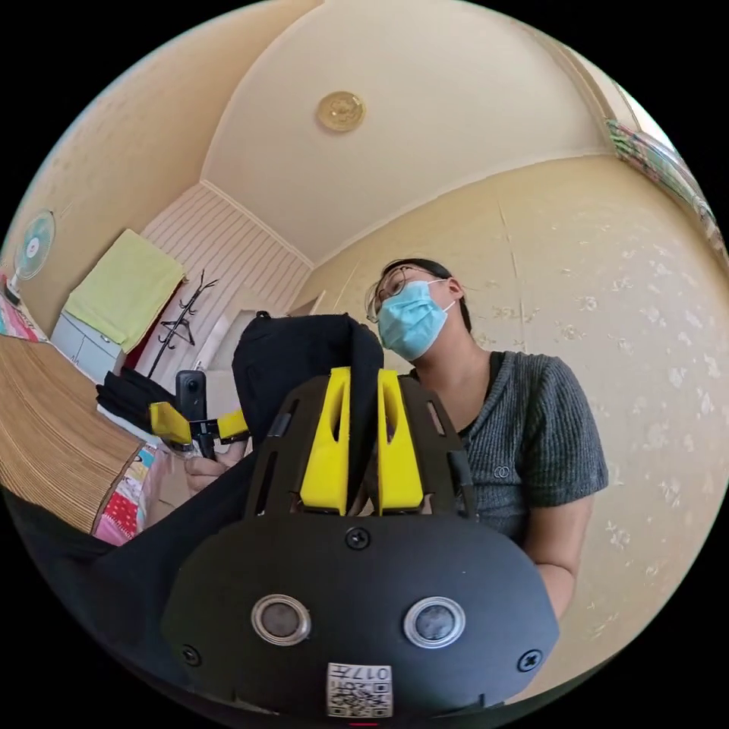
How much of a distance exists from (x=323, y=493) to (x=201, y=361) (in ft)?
9.682

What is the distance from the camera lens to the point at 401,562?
41 mm

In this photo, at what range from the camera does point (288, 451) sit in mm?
74

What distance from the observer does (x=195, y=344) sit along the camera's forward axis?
212.6 cm

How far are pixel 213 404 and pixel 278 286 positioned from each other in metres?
1.954

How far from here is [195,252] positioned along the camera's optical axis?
203.5cm

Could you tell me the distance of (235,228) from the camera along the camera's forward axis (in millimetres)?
2423

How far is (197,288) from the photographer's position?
6.866 ft

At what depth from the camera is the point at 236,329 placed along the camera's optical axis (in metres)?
2.516

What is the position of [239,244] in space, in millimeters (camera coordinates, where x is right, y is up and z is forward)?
(-1903, 1863, 2497)

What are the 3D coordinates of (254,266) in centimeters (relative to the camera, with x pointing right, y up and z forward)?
(-169.5, 154.3, 271.4)

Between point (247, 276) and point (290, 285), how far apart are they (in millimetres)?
717

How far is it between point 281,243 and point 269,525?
12.906ft

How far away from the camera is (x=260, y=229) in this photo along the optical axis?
8.945 ft

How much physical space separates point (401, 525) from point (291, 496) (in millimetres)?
36

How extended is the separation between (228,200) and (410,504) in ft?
13.325

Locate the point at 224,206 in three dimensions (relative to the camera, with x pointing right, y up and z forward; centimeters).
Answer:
(-218.2, 248.4, 220.9)

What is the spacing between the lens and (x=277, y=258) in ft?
9.813
